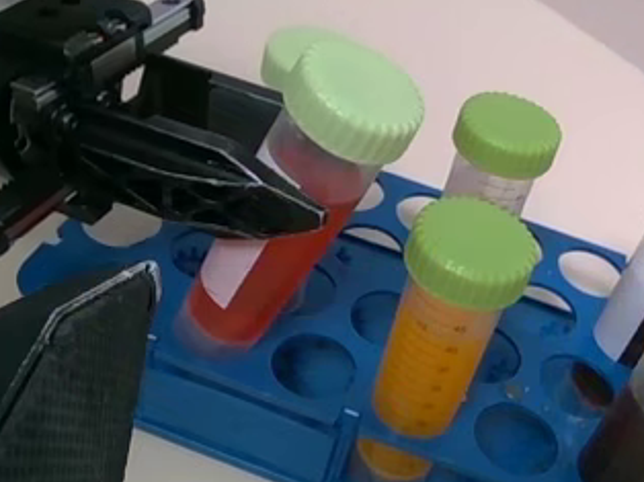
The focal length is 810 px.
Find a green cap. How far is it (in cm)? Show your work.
Pixel: (472, 257)
Edges: (414, 228), (527, 280)
Span in the image = √((527 - 414)² + (280 - 228)²) = 124 px
True span ≈ 3.2 cm
Distance = focal length · true span / span in the image = 810 · 3.2 / 124 = 20.9 cm
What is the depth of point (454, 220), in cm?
21.8
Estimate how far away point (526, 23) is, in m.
0.594
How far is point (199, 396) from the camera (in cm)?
25.6
